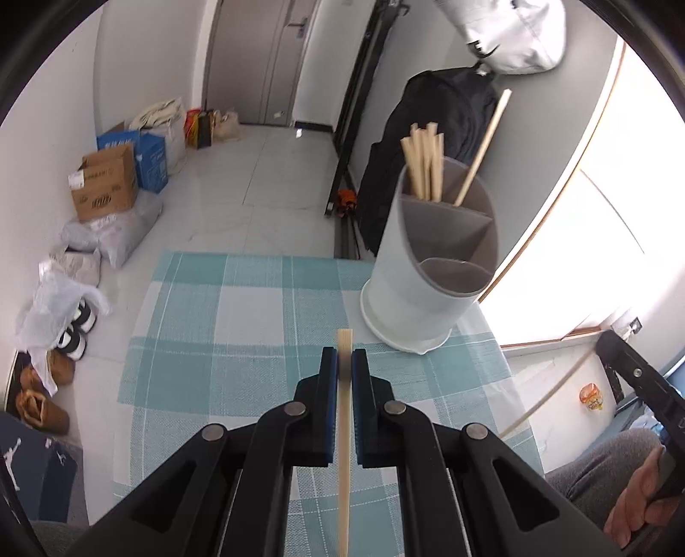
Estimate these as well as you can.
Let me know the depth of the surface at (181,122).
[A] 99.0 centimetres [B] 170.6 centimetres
A
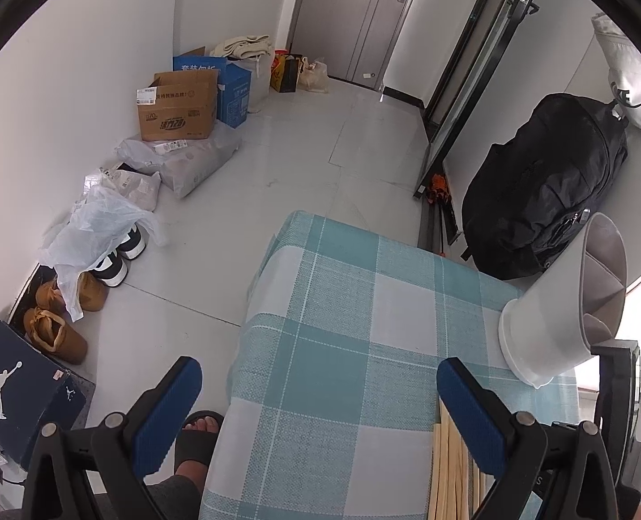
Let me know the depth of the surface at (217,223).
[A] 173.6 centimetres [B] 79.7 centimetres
B
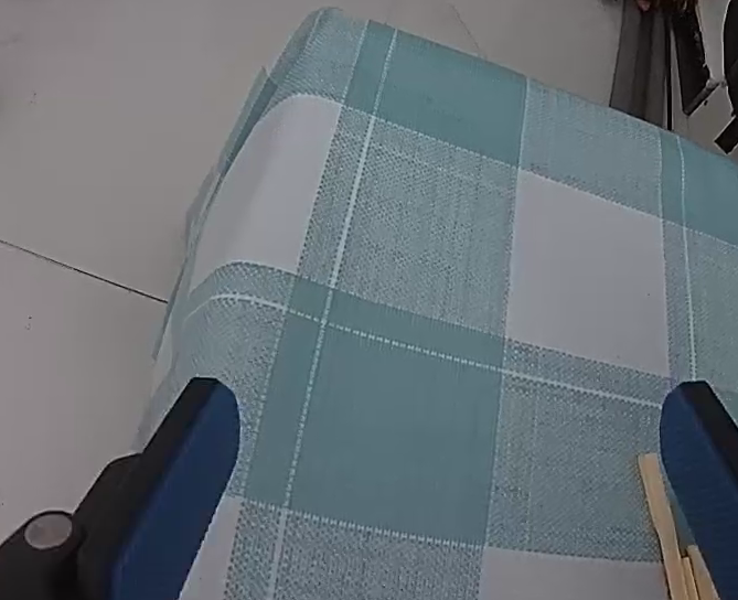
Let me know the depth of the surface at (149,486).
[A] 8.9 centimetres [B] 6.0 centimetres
A
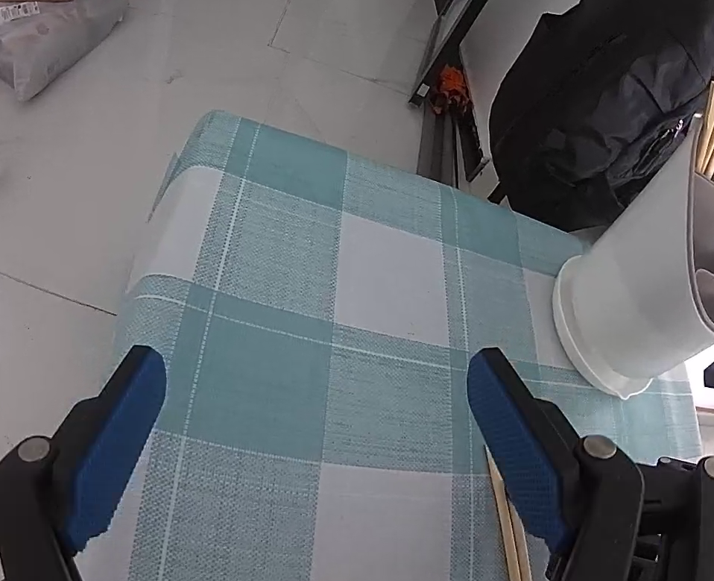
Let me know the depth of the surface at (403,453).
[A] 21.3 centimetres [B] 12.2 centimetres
A
